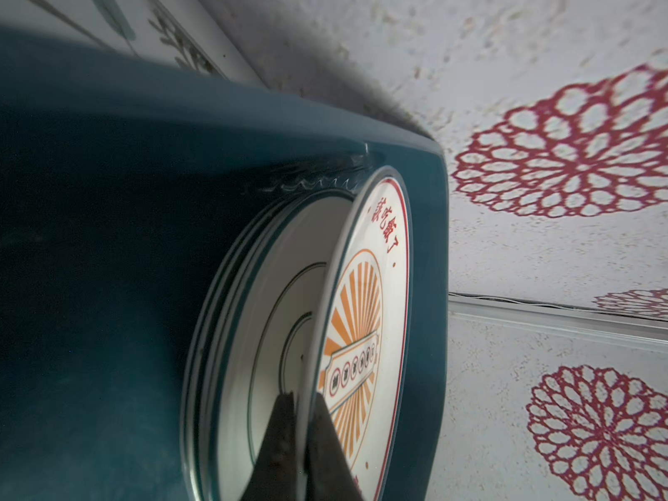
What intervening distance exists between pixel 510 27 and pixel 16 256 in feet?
0.71

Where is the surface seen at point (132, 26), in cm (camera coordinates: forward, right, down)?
(9.5, -7.5, -7.9)

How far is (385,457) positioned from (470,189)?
228mm

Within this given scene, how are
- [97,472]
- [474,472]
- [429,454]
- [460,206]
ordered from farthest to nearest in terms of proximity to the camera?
[474,472] → [460,206] → [429,454] → [97,472]

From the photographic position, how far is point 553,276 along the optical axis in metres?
0.46

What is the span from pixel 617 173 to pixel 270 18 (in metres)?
0.27

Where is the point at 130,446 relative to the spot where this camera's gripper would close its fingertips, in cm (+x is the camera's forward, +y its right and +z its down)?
(0.1, -6.2, 1.8)

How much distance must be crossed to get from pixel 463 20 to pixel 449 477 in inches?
28.33

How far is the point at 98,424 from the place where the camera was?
85mm

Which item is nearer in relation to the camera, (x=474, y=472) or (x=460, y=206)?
(x=460, y=206)

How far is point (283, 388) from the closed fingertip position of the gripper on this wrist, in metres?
0.04

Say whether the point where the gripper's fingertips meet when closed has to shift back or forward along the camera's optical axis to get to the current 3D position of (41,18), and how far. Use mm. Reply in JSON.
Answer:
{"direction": "back", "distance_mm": 21}

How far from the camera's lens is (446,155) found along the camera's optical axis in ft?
0.81

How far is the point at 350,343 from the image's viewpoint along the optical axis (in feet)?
0.46

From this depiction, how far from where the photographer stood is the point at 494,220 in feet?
1.10

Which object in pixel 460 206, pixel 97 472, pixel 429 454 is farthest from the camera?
pixel 460 206

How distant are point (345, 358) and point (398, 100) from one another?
16.2 cm

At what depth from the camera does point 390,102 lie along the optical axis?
200 mm

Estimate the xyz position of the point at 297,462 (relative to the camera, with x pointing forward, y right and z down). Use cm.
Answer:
(7.0, -1.0, 5.0)

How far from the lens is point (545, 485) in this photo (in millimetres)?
546

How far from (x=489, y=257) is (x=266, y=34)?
0.41 m

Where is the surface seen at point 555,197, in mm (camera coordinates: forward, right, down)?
(276, 195, -45)

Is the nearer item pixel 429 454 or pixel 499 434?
pixel 429 454

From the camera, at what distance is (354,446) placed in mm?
164

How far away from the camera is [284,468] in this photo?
0.06 m

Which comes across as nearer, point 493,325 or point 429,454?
point 429,454

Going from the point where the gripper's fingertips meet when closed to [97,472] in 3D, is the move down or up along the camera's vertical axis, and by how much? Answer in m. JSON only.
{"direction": "down", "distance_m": 0.021}
